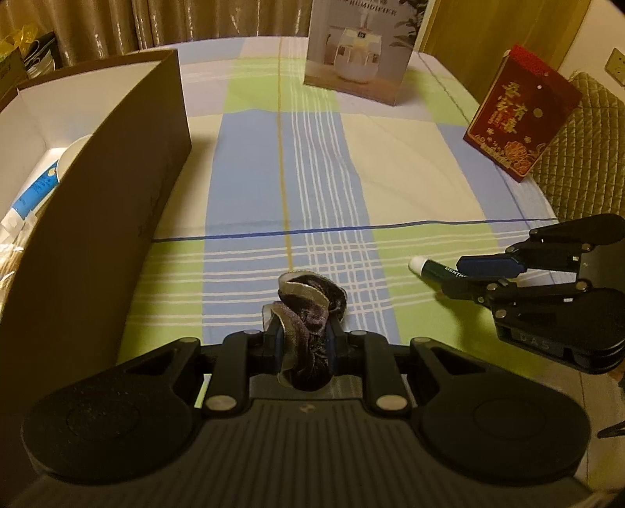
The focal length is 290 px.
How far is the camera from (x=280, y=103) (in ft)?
1.097

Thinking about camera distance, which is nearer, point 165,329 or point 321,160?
point 165,329

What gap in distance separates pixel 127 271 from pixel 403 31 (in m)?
0.385

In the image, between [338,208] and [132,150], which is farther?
[338,208]

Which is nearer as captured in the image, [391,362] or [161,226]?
[391,362]

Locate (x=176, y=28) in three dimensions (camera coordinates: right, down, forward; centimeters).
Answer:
(-62.3, -106.1, 95.9)

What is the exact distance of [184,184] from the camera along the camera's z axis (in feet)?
0.840

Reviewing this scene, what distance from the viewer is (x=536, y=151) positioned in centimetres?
27.6

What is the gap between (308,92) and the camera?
35.6 cm

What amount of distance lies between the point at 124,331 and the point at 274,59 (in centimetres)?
44.5

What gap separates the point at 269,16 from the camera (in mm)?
1029

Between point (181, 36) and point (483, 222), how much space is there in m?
1.472

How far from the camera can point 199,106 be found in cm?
31.9

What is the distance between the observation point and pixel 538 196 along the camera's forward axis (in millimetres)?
324

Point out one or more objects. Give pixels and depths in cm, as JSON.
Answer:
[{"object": "tabletop", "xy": [410, 156], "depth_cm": 31.3}, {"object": "brown box", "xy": [117, 164], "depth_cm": 14.9}, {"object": "red box", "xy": [520, 117], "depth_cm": 26.5}, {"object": "dark velvet scrunchie", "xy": [309, 309], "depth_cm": 14.6}]

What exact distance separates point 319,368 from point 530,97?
377 millimetres

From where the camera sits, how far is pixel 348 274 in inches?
9.12

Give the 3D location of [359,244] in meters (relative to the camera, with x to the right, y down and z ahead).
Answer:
(0.045, -0.008, 0.247)
